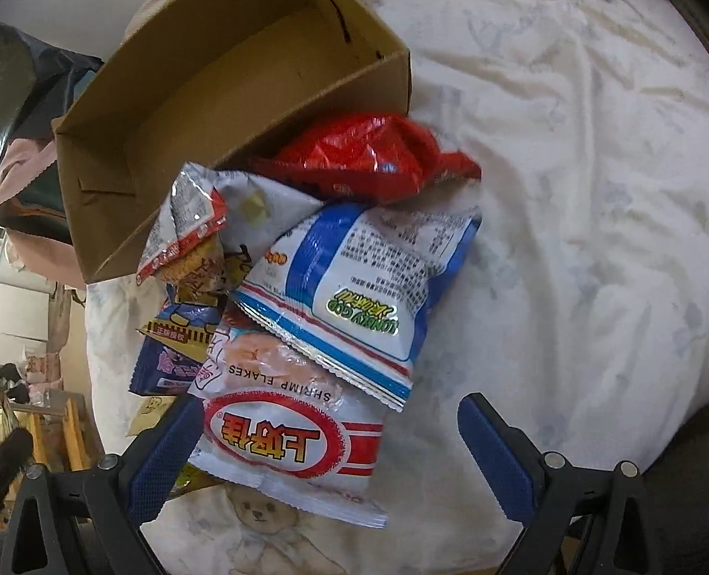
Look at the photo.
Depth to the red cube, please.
no red cube visible

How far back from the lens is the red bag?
5.0 inches

